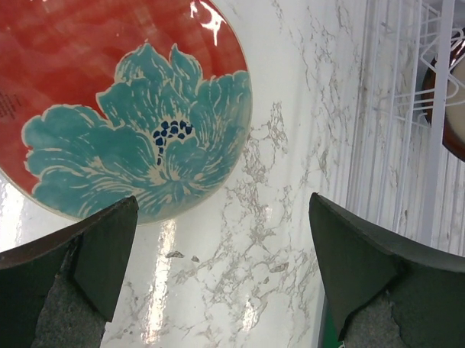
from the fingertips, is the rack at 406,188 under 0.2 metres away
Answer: No
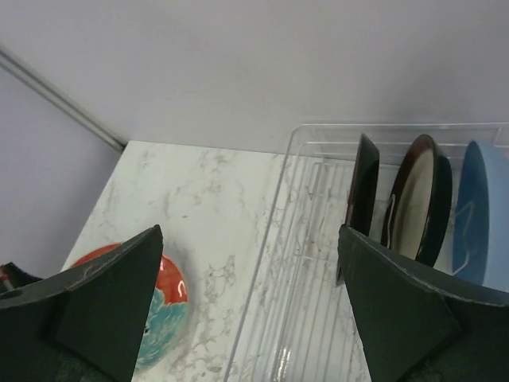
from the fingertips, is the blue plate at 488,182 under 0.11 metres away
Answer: No
